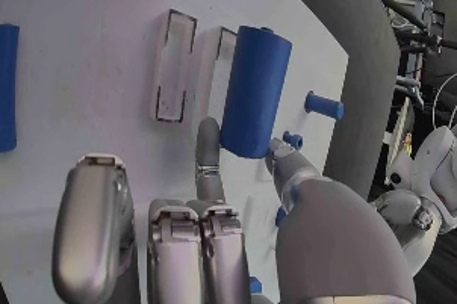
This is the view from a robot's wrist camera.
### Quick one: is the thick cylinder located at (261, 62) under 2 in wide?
Yes.

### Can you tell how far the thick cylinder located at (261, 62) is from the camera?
Looks like 0.103 m.

